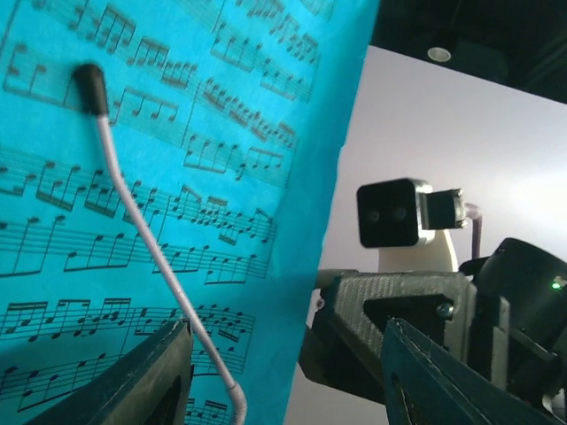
Does the blue sheet at 231,93 appear on the left or right relative to the tool tip?
Left.
find the forward offset of the blue sheet at 231,93 from the fingertips along the gripper's pointing direction
0.057 m.
